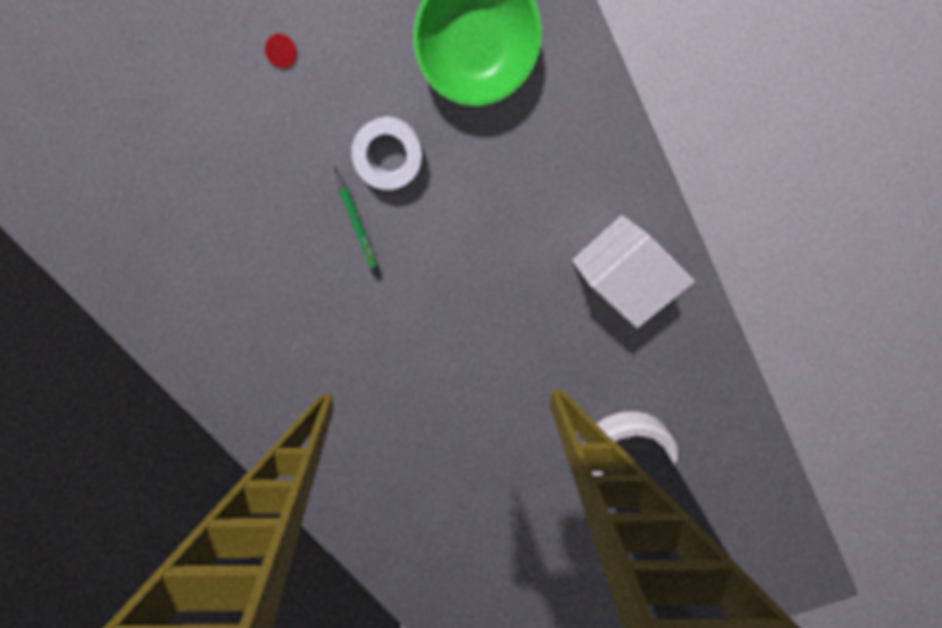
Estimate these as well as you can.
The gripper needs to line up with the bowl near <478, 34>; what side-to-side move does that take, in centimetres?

Close to 3.0 centimetres to the right.

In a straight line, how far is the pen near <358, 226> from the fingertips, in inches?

Close to 10.7 inches.

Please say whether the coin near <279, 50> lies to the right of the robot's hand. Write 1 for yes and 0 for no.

0

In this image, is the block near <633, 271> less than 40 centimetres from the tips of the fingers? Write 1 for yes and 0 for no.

1

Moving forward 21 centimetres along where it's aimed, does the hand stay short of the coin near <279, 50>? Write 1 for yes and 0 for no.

1

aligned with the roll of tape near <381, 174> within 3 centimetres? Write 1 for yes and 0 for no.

0

